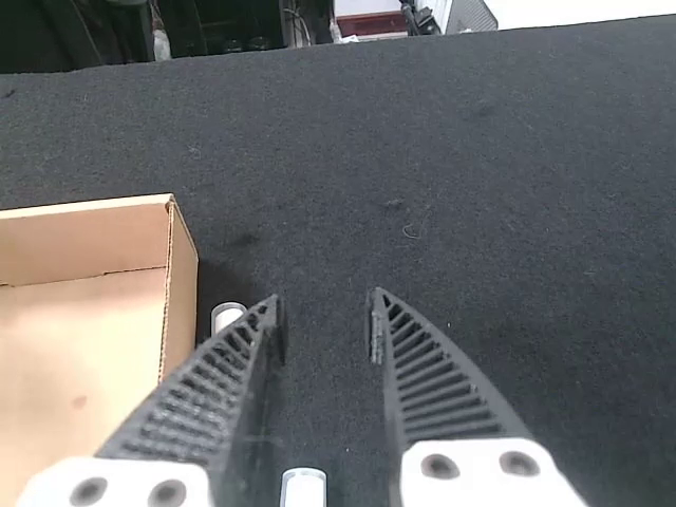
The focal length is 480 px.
Query: Tell me how far into the scene the table at (508, 158) sits, measured from the camera. (Unit: m)
Result: 0.306
Query: The spot at pixel (628, 314) closer than 0.4 m to the lens? True or false?
Result: true
Query: distance camera the spot at pixel (560, 280)
(Unit: m)
Result: 0.251
Query: Which is nearer in depth, the spot at pixel (199, 427) or the spot at pixel (485, 112)?
Result: spot at pixel (199, 427)
Query: Which one is closer to the lens, the spot at pixel (331, 363) or the spot at pixel (633, 232), in this image?
Result: spot at pixel (331, 363)
